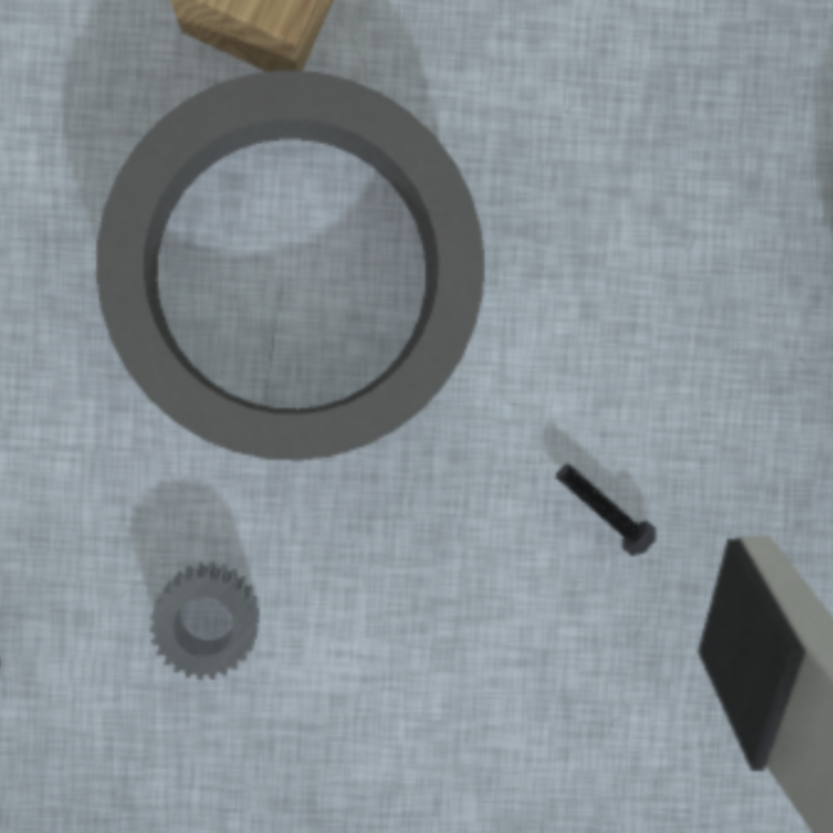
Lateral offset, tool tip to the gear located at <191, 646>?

Left: 4.1cm

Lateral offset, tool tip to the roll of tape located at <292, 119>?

Left: 1.2cm

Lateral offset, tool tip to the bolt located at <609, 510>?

Right: 7.6cm

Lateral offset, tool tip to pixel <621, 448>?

Right: 8.2cm

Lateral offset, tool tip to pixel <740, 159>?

Right: 11.5cm

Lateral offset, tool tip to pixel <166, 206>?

Left: 4.7cm

